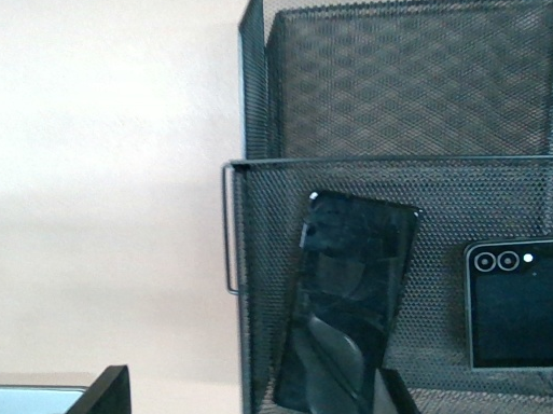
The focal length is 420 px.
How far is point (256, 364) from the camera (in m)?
0.305
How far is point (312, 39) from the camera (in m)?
0.376
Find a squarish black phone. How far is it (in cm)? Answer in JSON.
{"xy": [530, 304], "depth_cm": 25.1}
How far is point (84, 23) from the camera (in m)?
0.409
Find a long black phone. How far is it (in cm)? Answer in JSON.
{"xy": [346, 306], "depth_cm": 27.9}
